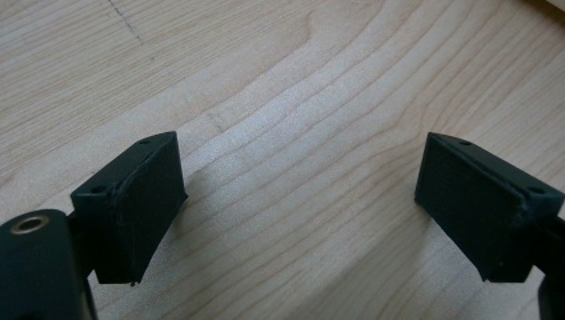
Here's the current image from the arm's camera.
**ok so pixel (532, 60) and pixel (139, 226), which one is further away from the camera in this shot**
Pixel (532, 60).

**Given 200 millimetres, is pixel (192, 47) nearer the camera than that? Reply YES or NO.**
YES.

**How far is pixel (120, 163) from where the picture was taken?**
72 millimetres.

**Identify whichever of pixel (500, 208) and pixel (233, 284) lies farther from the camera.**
Pixel (233, 284).

